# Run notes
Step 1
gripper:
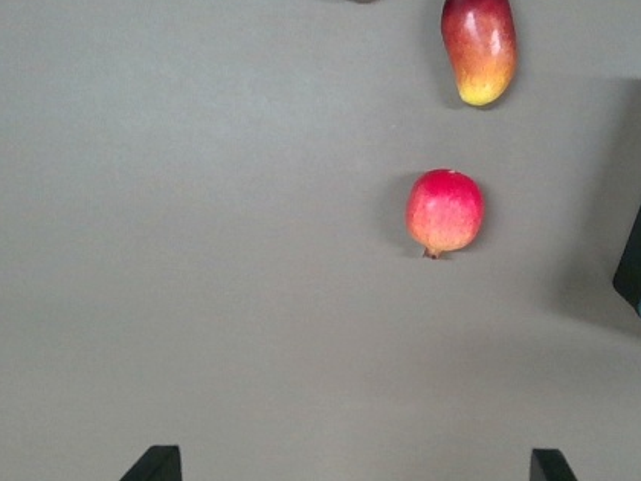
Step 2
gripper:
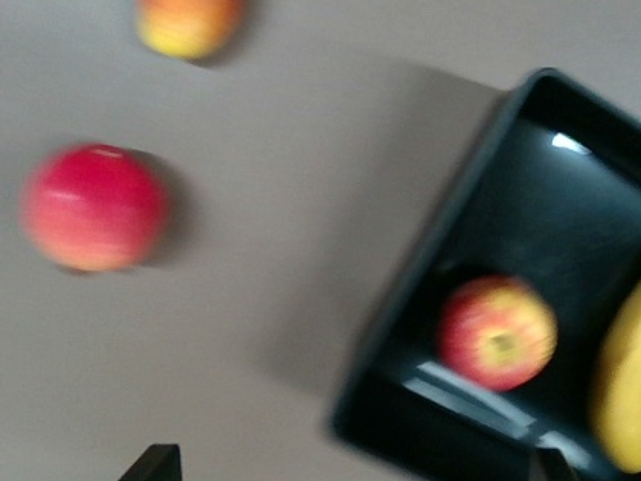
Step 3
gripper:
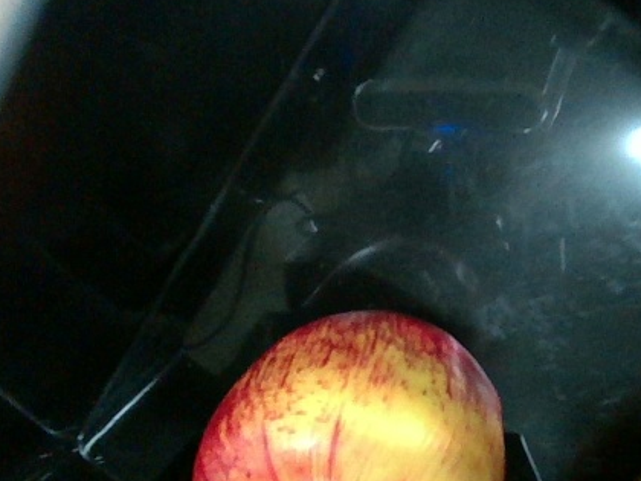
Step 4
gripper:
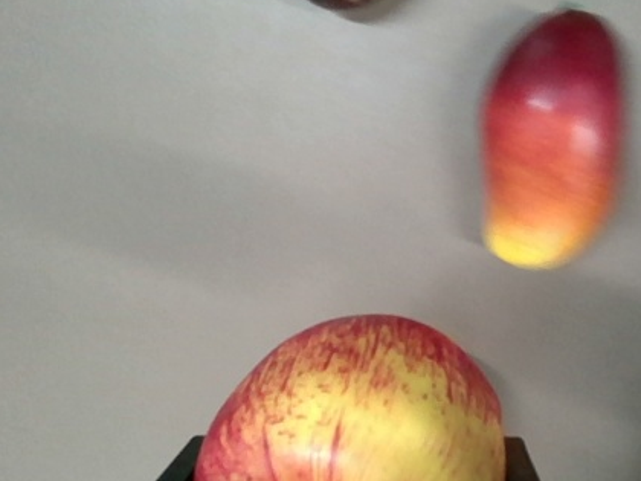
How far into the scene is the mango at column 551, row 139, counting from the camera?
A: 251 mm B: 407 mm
A
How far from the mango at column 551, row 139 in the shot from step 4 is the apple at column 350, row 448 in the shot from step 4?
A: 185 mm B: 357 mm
A
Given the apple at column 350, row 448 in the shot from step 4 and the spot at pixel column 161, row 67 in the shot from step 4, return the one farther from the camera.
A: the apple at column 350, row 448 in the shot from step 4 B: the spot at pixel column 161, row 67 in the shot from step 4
B
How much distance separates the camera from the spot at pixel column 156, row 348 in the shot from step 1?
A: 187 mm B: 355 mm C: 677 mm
C
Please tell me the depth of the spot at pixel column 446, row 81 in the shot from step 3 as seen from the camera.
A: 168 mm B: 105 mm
A
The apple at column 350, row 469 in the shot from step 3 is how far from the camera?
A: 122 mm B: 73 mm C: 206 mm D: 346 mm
A
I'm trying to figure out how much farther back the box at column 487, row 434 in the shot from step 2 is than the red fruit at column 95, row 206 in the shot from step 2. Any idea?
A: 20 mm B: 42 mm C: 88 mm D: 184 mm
C
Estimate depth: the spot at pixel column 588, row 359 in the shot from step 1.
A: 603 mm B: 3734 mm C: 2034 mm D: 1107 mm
A
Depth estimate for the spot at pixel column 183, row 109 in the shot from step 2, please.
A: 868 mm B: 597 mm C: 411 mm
C
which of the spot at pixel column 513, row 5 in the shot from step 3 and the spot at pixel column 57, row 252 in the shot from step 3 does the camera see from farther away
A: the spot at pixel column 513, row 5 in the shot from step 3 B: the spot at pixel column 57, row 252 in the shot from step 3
A
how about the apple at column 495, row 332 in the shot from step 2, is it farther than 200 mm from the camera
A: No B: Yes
B
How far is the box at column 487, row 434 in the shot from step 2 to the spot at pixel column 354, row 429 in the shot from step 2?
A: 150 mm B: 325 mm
A
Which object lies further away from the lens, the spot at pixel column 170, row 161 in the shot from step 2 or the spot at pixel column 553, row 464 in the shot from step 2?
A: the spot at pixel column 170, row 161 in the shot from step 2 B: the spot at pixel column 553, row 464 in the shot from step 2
A
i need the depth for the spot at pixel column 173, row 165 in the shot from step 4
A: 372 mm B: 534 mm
A
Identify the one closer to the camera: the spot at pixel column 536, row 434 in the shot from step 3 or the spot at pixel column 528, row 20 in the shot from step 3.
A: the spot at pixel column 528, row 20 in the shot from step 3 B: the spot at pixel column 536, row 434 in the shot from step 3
A
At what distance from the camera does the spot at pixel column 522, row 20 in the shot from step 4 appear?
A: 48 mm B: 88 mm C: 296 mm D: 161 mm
C
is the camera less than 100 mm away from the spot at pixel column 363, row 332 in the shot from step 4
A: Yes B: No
B
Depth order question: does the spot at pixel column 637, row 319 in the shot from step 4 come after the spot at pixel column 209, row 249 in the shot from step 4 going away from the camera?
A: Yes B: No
B
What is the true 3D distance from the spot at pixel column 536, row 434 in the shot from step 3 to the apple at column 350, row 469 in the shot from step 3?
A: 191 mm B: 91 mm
B
